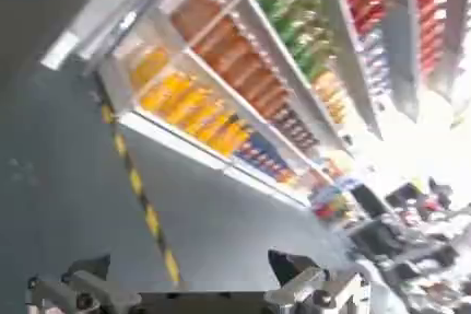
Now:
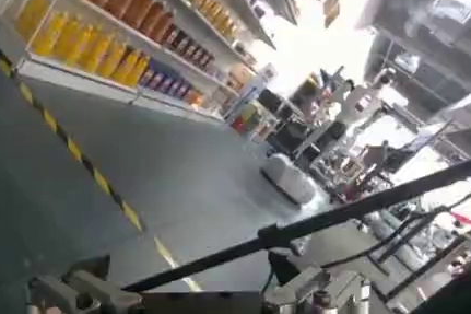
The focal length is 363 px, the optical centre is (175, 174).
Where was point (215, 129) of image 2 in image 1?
[298, 213]
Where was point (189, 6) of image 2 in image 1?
[308, 88]
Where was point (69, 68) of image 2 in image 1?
[169, 126]
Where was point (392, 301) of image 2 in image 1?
out of view
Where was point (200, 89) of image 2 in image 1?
[293, 169]
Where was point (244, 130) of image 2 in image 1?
[327, 220]
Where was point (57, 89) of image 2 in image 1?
[151, 144]
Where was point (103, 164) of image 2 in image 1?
[177, 242]
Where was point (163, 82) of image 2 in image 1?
[258, 156]
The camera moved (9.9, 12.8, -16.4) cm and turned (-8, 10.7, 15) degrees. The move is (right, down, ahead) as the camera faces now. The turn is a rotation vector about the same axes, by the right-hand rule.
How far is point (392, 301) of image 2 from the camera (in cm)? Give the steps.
Match in image 1: out of view, so can't triangulate
Estimated depth ~ 279.4 cm
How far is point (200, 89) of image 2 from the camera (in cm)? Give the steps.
Match in image 1: (293, 169)
Lens distortion: small
With the camera's turn undone = (293, 169) rotated by (8, -10.7, -15) degrees = (212, 98)
Parallax in x = 212 - 200 = 12 px
Pixels from centre = 212 - 175 = 37 px
Depth = (focal length * move right - pixels from centre * move ahead) / parallax = (363 * 9.9 - 37 * (-16.4)) / 12 = (3593.7 - (-606.8)) / 12 = 4200.5 / 12 = 350.0 cm
